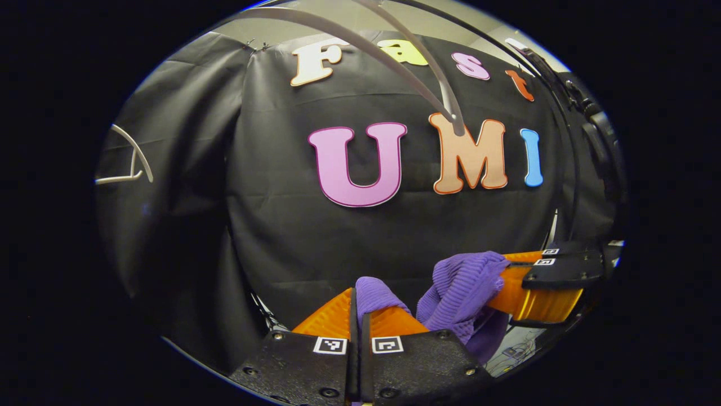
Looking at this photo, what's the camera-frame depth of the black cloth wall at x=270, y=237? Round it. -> ~0.57 m
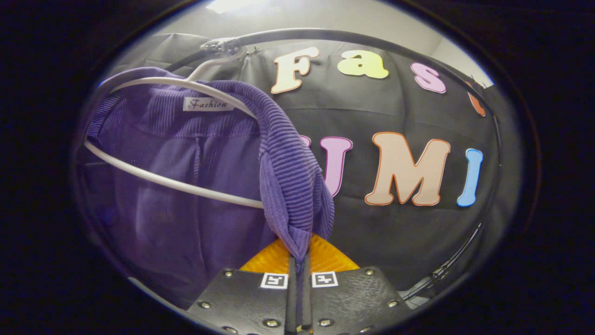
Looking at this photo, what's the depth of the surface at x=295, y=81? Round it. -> ~0.59 m
